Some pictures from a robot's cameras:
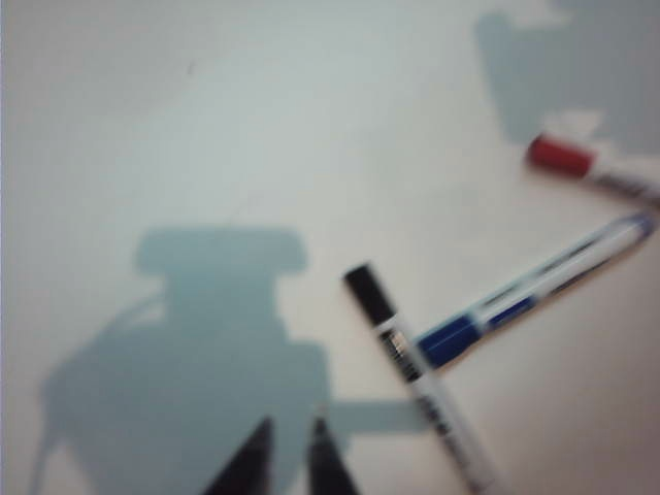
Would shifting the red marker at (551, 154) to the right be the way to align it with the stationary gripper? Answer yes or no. No.
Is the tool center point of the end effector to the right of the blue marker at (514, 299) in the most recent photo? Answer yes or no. No.
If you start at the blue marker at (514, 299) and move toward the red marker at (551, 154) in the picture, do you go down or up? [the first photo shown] up
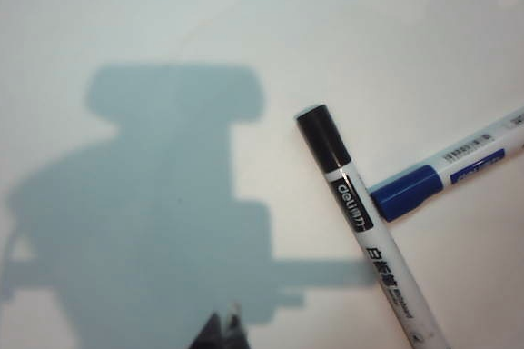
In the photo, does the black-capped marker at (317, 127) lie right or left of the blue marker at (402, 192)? left
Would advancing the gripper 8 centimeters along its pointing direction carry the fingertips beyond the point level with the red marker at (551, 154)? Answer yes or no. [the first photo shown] No.
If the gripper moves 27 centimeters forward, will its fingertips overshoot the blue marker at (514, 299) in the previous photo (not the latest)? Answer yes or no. Yes.
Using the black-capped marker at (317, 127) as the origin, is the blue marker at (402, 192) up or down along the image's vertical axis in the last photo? down
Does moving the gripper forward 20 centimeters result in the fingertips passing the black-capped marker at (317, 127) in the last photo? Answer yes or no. Yes.
